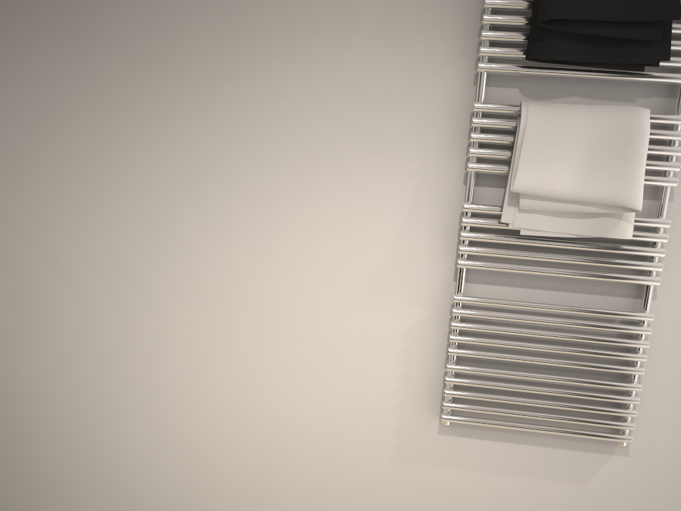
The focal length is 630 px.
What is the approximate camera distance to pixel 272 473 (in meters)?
1.79

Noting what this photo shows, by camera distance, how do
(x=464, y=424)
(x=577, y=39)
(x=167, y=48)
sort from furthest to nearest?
(x=464, y=424), (x=167, y=48), (x=577, y=39)

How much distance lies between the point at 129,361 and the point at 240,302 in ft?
1.21

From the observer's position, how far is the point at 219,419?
1.77 m

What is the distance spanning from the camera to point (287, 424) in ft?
5.72

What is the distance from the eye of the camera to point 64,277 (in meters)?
1.73

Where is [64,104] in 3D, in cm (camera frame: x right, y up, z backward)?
(-70, 38, -161)

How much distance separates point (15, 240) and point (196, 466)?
80 cm

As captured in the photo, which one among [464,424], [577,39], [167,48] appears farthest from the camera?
[464,424]

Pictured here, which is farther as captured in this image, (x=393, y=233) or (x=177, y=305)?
(x=177, y=305)

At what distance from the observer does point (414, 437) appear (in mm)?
1705

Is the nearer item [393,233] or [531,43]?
[531,43]

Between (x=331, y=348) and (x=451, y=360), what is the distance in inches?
12.3

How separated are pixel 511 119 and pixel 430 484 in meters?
0.98

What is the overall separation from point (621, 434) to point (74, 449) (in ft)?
4.90

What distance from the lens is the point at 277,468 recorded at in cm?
178

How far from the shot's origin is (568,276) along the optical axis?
1507 millimetres

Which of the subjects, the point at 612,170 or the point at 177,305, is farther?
the point at 177,305

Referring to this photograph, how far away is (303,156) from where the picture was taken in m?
1.56

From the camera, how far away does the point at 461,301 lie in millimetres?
1556

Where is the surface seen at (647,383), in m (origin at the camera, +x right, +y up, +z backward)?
(0.77, -0.32, -1.59)

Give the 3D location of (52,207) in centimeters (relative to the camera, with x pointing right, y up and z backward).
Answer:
(-76, 13, -168)

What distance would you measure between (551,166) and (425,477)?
89 centimetres
